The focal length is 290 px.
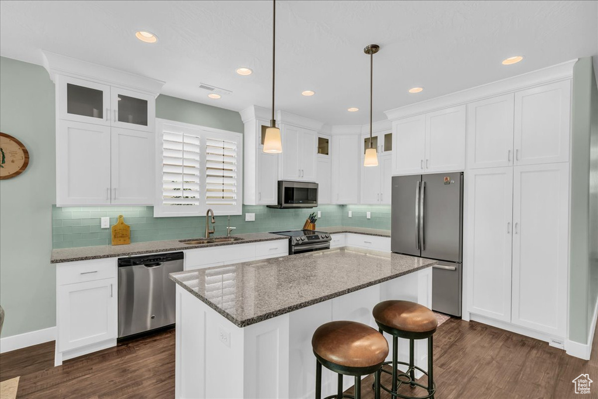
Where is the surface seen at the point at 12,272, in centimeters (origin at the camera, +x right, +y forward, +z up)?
(-266, 268, -67)

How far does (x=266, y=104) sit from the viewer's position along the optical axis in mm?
3871

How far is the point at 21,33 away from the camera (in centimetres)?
222

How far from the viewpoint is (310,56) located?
254 cm

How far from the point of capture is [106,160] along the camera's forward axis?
285cm

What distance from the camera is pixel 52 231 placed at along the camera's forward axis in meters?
2.85

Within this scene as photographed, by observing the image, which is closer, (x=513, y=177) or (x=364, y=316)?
(x=364, y=316)

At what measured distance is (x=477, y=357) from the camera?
102 inches

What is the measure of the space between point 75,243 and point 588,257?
4909 mm

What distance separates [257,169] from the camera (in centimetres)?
405

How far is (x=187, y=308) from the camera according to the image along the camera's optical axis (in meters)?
1.78

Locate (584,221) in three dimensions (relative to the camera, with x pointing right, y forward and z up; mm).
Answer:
(2534, 2557, -194)

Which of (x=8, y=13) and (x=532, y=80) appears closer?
(x=8, y=13)

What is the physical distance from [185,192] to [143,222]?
584mm

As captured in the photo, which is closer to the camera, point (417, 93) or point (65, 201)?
point (65, 201)

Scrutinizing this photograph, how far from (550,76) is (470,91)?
2.29 ft

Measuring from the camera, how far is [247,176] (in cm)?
414

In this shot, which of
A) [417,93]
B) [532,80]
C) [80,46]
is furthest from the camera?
[417,93]

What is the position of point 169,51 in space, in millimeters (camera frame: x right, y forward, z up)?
(-1100, 2453, 1259)

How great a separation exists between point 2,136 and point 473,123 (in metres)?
4.76

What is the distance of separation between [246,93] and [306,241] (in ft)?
6.92

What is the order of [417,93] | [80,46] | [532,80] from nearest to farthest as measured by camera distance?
[80,46], [532,80], [417,93]

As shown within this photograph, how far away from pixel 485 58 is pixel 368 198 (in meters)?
2.72
